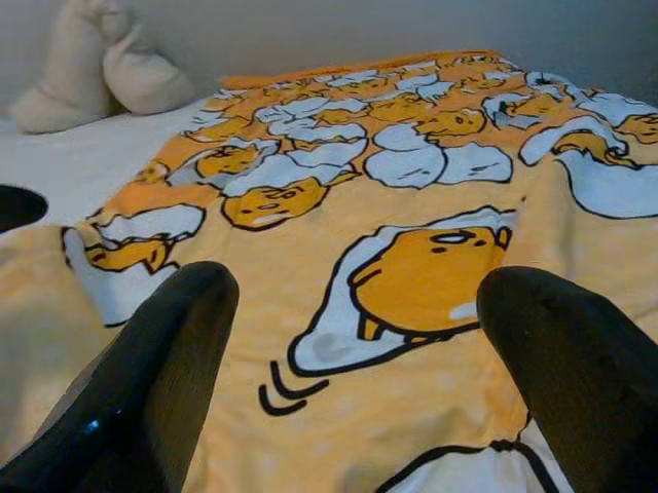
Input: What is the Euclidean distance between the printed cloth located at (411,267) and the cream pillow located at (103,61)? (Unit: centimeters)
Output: 111.3 cm
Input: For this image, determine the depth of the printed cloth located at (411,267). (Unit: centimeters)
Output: 35.0 cm
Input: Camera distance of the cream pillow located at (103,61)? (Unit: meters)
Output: 1.091 m
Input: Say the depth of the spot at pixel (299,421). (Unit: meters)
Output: 0.243 m
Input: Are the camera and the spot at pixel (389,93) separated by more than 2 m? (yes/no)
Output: no
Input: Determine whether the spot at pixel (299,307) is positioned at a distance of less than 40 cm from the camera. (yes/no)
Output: yes
